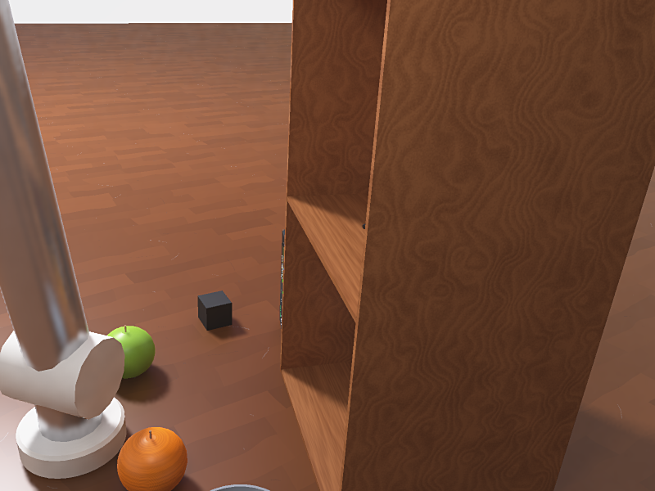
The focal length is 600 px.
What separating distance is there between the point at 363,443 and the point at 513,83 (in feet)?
1.17

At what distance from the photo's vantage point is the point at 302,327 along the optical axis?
87.2 cm

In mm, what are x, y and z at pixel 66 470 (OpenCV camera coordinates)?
(-299, 259, 688)

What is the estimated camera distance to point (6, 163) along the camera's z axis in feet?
1.73

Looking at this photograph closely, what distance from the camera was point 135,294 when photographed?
1.07 meters

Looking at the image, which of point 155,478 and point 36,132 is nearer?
point 36,132

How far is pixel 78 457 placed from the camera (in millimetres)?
686

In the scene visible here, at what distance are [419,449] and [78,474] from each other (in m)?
0.40

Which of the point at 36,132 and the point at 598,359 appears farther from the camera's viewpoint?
the point at 598,359

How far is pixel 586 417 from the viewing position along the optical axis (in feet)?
2.79

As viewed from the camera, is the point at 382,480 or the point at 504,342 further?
the point at 382,480

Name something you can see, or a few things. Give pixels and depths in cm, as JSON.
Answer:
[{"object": "block", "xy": [214, 310], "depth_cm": 97.5}]

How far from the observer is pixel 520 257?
21.00 inches

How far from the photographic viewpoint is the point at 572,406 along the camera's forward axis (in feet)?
2.11

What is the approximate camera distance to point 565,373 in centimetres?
61.6

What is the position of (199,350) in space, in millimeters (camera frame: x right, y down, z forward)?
(-200, 164, 934)

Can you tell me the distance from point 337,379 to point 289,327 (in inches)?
4.19

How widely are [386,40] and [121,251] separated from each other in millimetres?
936
